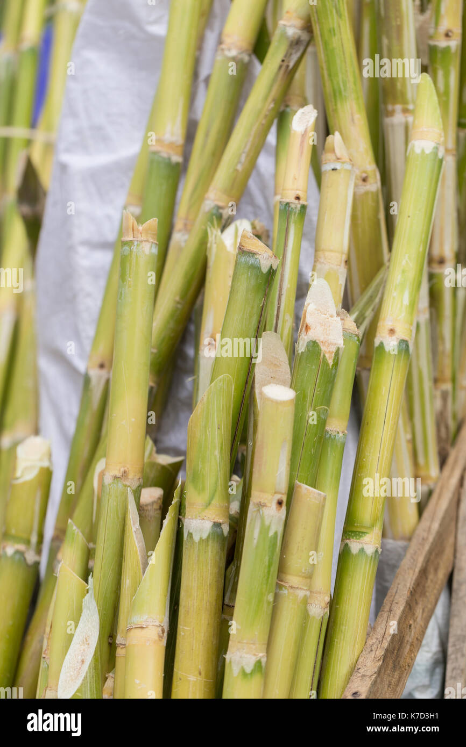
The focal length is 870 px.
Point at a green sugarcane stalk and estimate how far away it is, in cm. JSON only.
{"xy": [382, 396], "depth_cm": 84.3}
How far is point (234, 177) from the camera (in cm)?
93.4
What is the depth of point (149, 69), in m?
1.111
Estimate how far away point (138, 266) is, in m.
0.792
